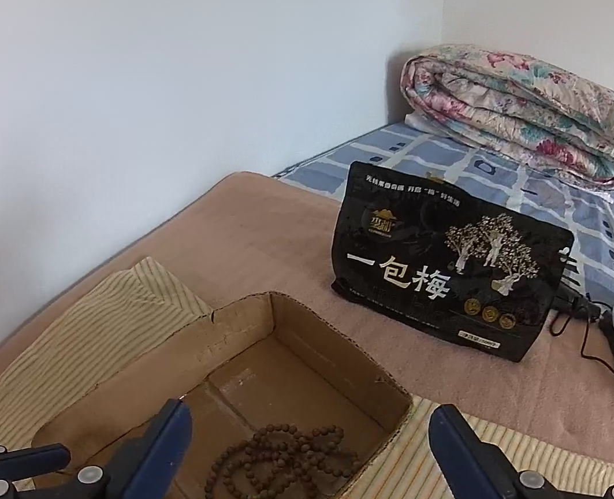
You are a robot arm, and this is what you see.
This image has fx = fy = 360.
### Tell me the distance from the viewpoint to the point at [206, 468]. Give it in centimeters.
approx. 23.2 cm

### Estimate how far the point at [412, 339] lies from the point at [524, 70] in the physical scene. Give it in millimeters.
approx. 862 mm

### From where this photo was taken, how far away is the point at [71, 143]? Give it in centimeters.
approx. 36.7 cm

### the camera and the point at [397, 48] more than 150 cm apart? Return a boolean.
false

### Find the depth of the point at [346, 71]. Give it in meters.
approx. 0.806 m

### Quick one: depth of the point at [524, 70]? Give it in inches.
approx. 29.5 in

